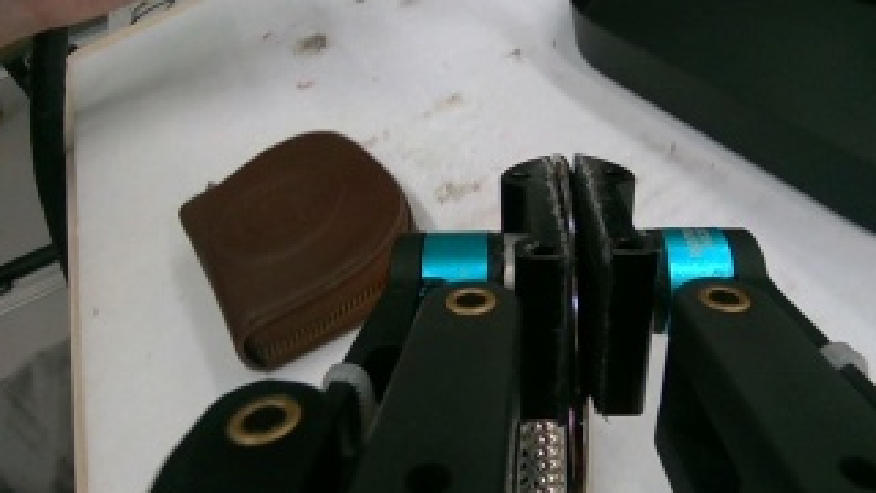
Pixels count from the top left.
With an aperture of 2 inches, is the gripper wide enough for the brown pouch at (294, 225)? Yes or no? no
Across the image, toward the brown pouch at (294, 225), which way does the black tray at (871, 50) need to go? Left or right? left
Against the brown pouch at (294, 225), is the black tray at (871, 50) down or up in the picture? up
